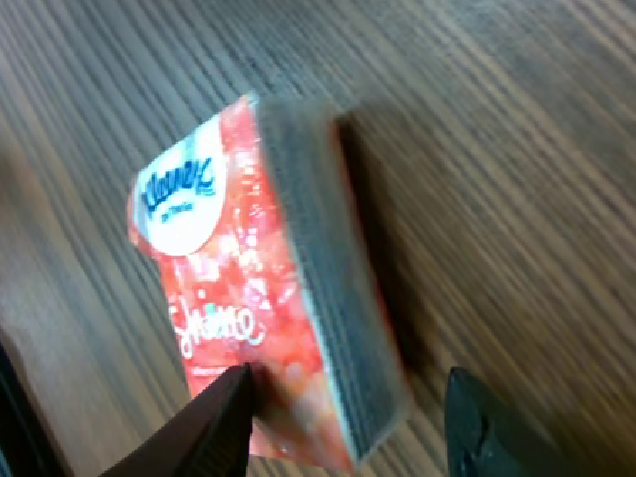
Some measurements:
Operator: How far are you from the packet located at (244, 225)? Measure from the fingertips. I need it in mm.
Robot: 40
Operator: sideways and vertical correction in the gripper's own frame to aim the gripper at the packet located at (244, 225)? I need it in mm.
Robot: left by 20, up by 34
